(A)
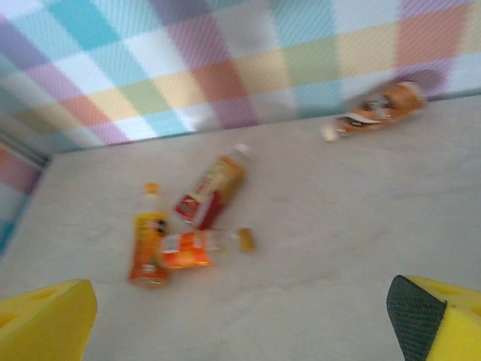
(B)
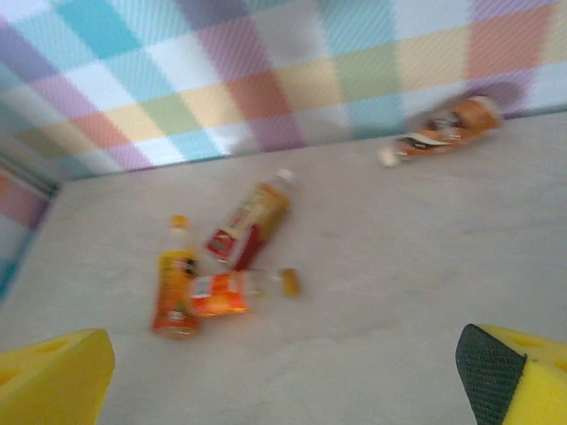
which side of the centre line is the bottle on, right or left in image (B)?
left
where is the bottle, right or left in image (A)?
left
